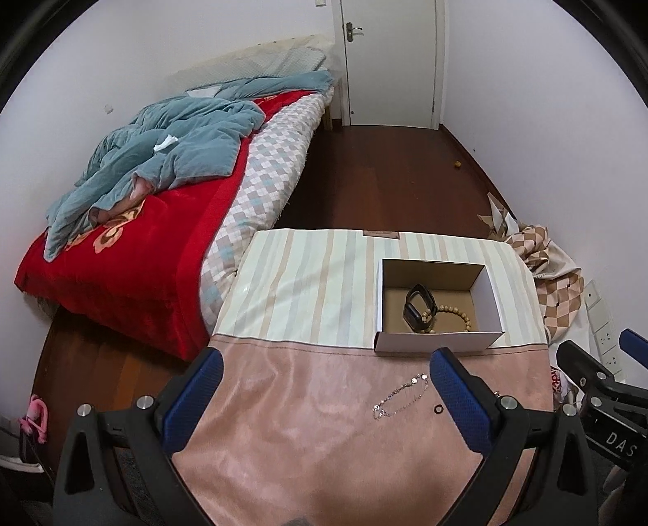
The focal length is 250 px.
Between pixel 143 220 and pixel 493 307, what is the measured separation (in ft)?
2.551

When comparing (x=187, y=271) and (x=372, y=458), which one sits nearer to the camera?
(x=372, y=458)

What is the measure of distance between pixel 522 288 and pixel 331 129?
213.0cm

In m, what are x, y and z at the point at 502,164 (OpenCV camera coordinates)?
(1.026, -0.584, 1.105)

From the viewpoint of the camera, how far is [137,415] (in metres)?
0.051

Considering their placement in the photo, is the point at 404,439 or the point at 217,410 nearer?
the point at 404,439

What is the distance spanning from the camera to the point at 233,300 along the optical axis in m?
0.417

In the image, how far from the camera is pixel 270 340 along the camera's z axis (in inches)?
14.29

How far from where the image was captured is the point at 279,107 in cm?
110.0

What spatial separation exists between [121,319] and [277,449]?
1.916 ft

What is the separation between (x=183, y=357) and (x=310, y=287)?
41.1cm

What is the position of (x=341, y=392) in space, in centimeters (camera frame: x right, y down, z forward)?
(2.3, 17.4, 30.6)

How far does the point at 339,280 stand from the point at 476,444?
0.374 meters

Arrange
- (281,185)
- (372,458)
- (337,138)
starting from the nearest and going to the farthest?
(372,458), (281,185), (337,138)

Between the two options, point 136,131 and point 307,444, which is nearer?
point 307,444

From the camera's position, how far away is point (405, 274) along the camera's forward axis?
0.379 m

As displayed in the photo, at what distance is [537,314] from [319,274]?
429mm

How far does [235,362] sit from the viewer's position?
340 millimetres

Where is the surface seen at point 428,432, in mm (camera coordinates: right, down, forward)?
(138, 220, 253)

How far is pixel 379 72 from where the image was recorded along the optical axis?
167.9cm

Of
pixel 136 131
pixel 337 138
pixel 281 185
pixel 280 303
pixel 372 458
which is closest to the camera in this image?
pixel 372 458

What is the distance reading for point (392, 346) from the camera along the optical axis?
1.048 feet

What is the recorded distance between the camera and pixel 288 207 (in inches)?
52.00
